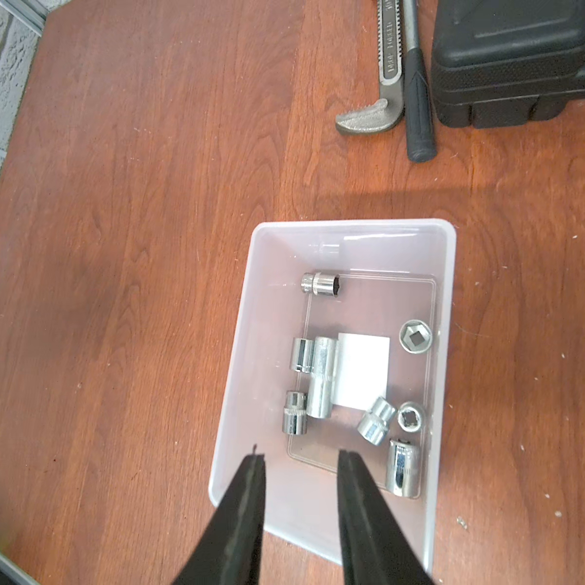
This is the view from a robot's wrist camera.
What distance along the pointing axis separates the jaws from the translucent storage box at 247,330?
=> 9.6 cm forward.
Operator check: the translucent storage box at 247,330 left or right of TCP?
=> Looks like left.
